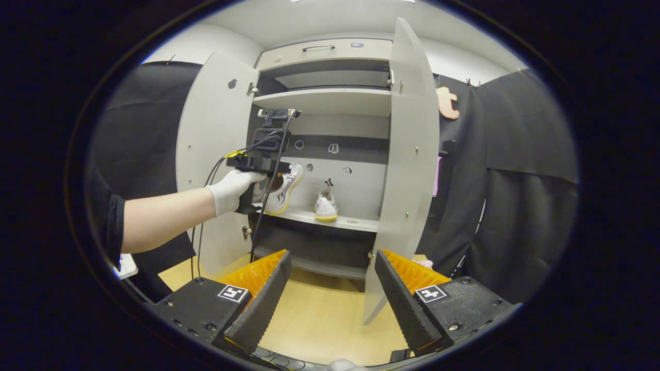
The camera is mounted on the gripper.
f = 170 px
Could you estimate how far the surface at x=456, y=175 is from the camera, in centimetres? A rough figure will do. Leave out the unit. 79
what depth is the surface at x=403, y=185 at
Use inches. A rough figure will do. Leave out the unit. 10
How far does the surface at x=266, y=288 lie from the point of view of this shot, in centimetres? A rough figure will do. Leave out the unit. 8
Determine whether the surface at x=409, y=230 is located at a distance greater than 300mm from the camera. no
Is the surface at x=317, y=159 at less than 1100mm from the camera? yes
